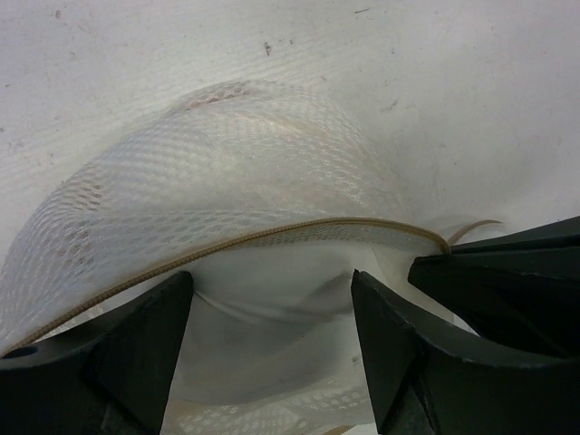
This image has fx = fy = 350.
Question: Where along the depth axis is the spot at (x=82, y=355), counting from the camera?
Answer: Looks like 7.0 centimeters.

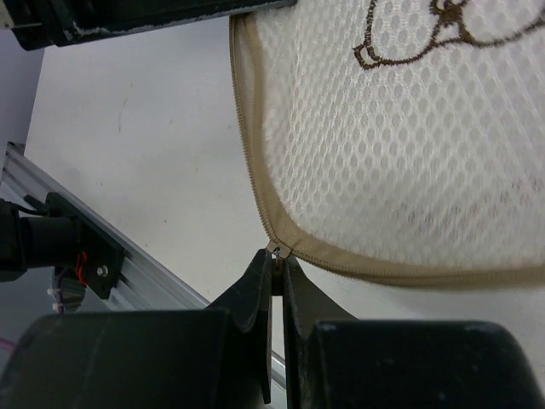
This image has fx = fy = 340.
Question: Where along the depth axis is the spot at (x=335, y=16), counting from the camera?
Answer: Looks like 12.0 centimeters.

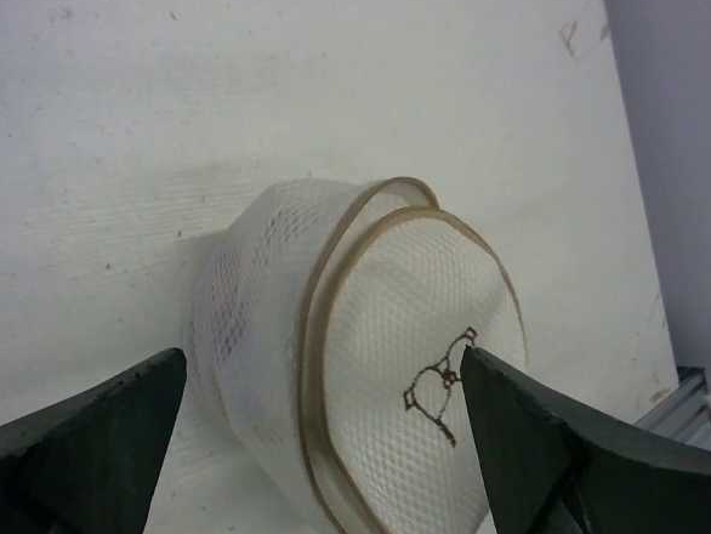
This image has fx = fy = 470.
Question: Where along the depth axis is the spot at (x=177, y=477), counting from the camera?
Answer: Looks like 27.3 centimeters.

